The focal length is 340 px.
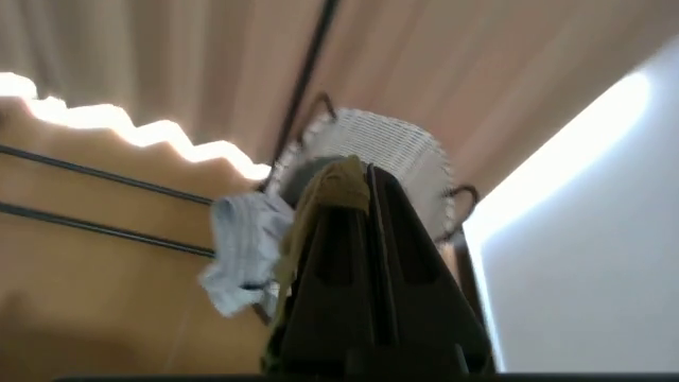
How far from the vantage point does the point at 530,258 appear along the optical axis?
0.937 metres

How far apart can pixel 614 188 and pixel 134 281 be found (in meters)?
1.087

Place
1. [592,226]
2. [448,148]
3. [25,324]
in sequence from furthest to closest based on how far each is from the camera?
[448,148], [592,226], [25,324]

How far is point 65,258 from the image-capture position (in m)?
0.711

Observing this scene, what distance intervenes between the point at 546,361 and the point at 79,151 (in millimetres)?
1244

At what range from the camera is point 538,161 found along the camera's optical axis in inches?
38.03

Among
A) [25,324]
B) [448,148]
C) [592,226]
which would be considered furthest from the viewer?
[448,148]

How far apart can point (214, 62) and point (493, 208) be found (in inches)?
36.15

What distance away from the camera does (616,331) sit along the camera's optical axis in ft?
2.320

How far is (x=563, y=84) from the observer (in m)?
0.841

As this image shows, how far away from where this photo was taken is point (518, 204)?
1.014 meters

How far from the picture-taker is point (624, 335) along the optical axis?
69.6 cm

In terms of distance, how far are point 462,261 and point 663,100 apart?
0.664 m

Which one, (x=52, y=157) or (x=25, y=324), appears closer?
(x=25, y=324)

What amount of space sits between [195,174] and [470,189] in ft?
2.711

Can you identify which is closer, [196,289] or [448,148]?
[196,289]

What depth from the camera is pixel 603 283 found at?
0.756 metres

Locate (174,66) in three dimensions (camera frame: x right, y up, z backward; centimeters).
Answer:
(-42.1, 32.2, -87.5)

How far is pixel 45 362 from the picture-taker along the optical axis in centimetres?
61.6

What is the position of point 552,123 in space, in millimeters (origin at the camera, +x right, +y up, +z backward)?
(550, 179, -894)

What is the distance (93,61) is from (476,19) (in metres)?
0.933

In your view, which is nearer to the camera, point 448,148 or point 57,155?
point 57,155

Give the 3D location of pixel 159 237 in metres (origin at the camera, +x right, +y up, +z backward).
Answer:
(-0.422, -0.105, -0.806)
